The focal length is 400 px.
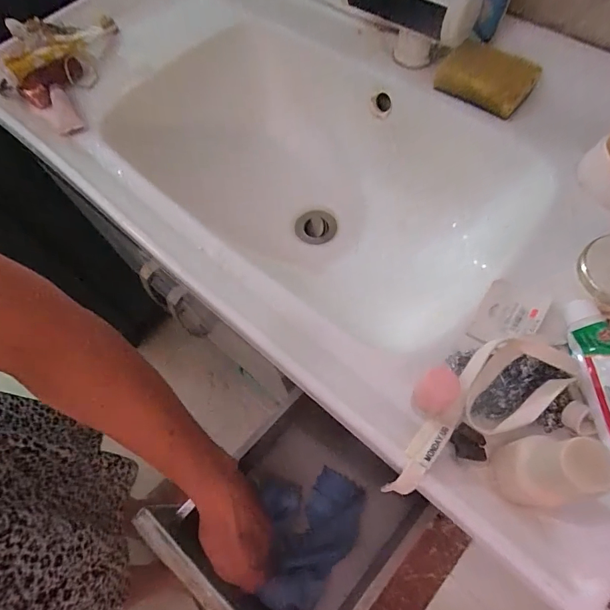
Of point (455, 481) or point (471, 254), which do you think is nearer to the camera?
point (455, 481)

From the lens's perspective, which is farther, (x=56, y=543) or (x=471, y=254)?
(x=56, y=543)

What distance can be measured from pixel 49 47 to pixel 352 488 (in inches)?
23.56

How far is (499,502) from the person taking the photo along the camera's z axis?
0.260m

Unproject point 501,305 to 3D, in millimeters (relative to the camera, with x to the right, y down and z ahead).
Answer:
(168, 1, 337)

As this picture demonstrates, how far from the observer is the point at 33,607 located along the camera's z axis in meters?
0.508

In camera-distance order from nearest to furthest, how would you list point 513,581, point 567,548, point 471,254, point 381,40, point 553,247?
point 567,548 < point 553,247 < point 471,254 < point 381,40 < point 513,581

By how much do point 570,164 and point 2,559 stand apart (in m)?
0.779

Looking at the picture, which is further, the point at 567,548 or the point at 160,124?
the point at 160,124

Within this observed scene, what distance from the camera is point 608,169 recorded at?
1.254ft

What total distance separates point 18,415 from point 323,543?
49.7cm

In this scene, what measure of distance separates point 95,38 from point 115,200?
0.263 m

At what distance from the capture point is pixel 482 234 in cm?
45.2

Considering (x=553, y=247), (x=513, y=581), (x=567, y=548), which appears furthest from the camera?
(x=513, y=581)

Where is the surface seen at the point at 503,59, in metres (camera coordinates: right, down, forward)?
(0.213, -0.260, 0.435)

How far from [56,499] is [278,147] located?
2.065 ft

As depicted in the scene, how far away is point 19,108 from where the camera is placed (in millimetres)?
456

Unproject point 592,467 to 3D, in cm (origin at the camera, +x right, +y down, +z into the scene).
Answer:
(14.3, 8.1, 19.2)

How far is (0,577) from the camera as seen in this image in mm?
465

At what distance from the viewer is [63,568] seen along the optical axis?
553mm

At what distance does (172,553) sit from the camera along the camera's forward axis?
36.7 cm

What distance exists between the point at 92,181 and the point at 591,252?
1.487ft

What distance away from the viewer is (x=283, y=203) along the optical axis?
2.029 ft
